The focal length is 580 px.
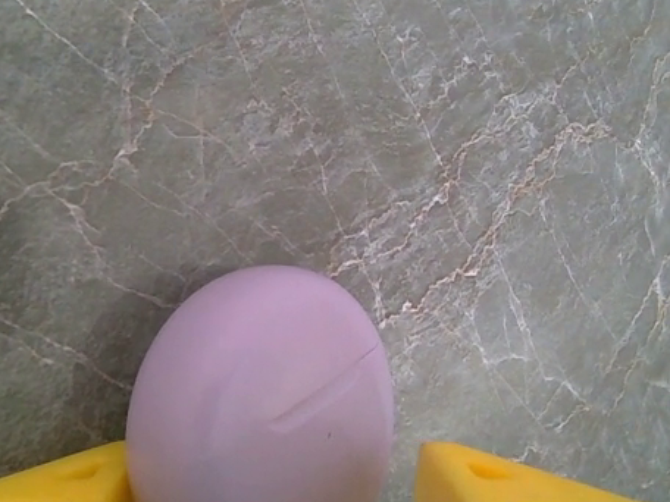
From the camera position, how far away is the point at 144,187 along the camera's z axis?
94 millimetres

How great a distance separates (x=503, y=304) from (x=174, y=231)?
0.286 feet

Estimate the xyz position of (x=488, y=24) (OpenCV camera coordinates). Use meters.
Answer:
(0.038, -0.056, 0.147)

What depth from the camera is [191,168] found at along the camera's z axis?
0.324ft

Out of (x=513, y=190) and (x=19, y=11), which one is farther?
(x=513, y=190)

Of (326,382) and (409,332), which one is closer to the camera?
(326,382)

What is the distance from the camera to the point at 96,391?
0.289ft

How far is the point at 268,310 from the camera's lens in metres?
0.078

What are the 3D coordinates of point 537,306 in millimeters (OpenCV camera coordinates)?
(52, 14, 156)

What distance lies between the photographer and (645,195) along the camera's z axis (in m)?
0.189

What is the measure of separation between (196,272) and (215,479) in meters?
0.041

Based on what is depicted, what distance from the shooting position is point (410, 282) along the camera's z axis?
0.129 meters

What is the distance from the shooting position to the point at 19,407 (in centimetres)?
8.1

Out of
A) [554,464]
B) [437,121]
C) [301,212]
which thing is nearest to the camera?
[301,212]

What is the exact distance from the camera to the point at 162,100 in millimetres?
96

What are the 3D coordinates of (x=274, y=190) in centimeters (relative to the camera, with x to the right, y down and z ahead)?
(-1.2, -1.2, 10.9)

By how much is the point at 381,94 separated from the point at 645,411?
0.134m

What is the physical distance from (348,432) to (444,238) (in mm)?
68

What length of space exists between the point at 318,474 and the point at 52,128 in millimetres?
64

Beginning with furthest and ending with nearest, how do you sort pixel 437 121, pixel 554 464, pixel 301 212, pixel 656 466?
pixel 656 466, pixel 554 464, pixel 437 121, pixel 301 212

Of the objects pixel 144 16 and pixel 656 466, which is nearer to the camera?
pixel 144 16

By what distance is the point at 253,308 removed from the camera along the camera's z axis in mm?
77

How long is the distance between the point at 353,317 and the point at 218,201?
0.110ft
